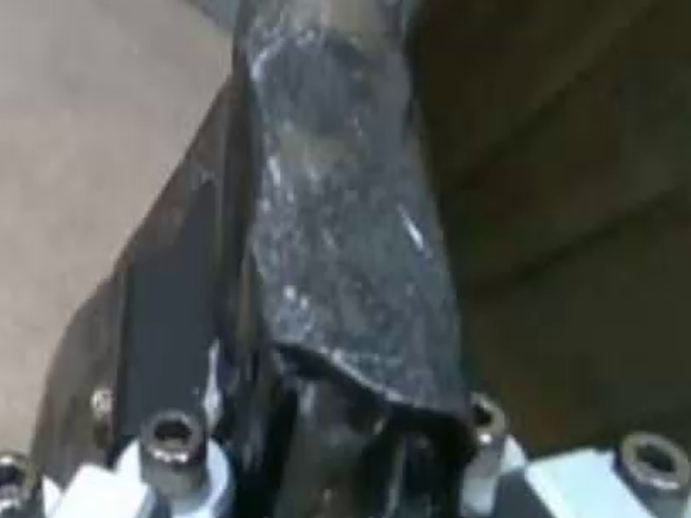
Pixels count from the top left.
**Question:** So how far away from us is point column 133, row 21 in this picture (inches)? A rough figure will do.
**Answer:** The camera is separated from point column 133, row 21 by 37in.

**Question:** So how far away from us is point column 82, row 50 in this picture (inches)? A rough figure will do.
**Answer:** The camera is separated from point column 82, row 50 by 34in.

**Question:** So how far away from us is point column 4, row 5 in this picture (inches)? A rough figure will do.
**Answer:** The camera is separated from point column 4, row 5 by 34in.

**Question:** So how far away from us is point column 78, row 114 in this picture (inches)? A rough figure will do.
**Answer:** The camera is separated from point column 78, row 114 by 31in.

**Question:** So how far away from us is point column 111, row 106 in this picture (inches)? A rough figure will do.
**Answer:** The camera is separated from point column 111, row 106 by 33in.

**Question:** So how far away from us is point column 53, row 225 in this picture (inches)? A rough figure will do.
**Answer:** The camera is separated from point column 53, row 225 by 27in.

